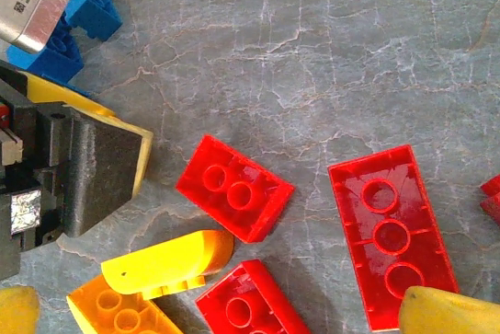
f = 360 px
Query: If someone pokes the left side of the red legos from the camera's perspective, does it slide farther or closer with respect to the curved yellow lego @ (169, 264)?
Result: farther
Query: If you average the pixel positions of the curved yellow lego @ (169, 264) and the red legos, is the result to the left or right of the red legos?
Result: left
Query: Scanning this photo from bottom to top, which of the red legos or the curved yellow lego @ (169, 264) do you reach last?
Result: the curved yellow lego
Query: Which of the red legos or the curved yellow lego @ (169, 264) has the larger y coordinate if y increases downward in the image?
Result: the red legos
